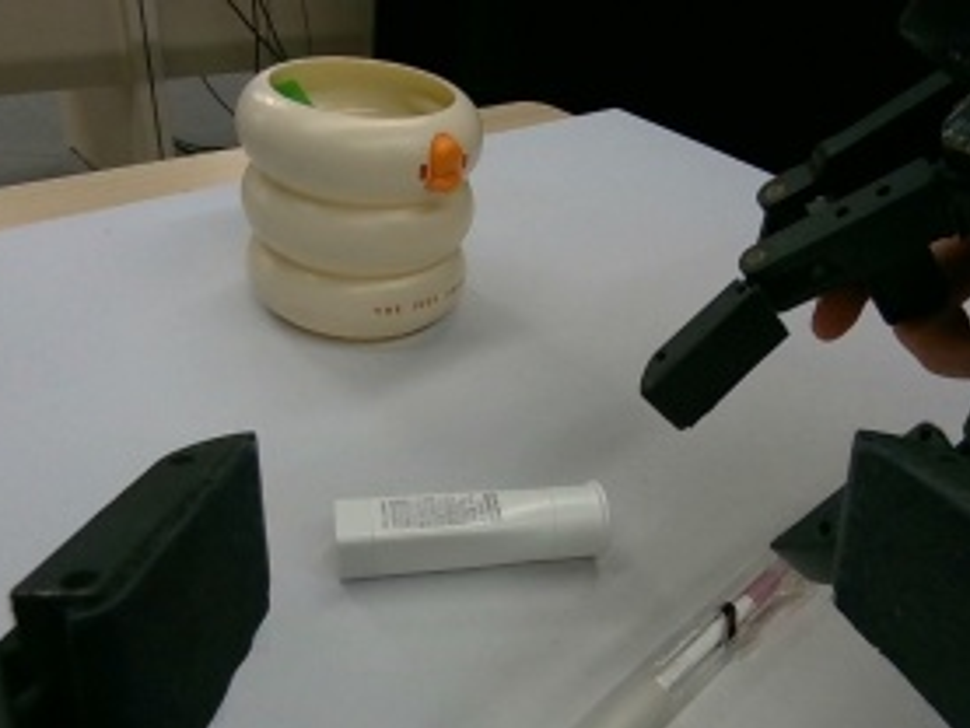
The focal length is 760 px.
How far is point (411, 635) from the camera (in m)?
0.230
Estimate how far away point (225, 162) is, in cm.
52.9
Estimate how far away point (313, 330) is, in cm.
33.8
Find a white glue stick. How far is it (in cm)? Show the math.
Location: (428, 533)
Endpoints: (336, 539), (608, 521)
Apparent span = sqrt((608 - 336)^2 + (539 - 521)^2) = 273 px
Actual span ≈ 8.7 cm
Distance from the camera = focal length * actual span / apparent span = 760 * 8.7 / 273 = 24.2 cm
